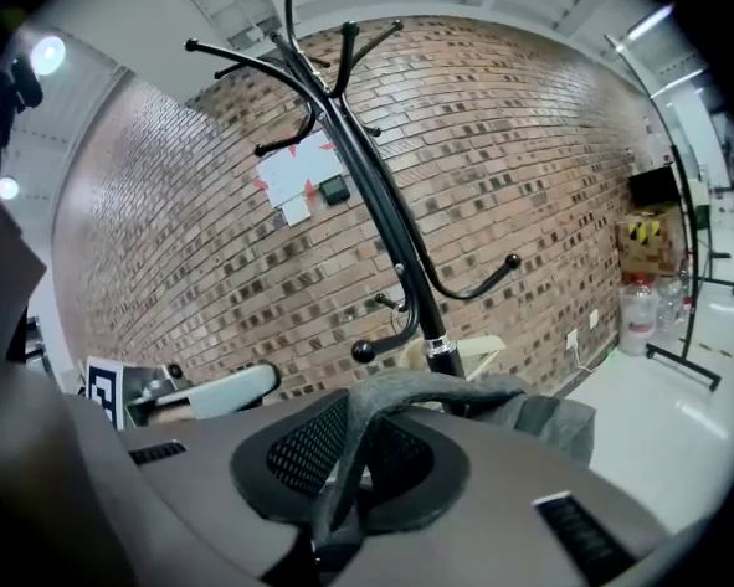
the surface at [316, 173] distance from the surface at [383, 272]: 17.4 inches
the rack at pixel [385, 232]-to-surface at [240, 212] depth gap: 15.5 inches
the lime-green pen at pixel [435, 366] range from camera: no lime-green pen in this image
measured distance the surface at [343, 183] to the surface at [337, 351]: 24.7 inches
